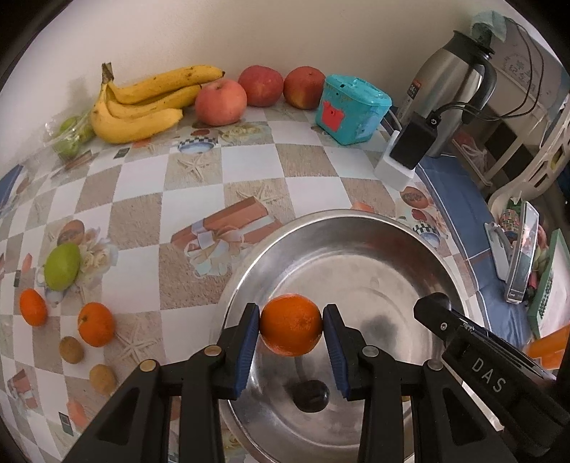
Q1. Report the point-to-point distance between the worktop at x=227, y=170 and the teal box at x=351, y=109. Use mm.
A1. 173

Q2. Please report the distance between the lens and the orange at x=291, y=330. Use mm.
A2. 104

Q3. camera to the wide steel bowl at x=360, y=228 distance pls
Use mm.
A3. 194

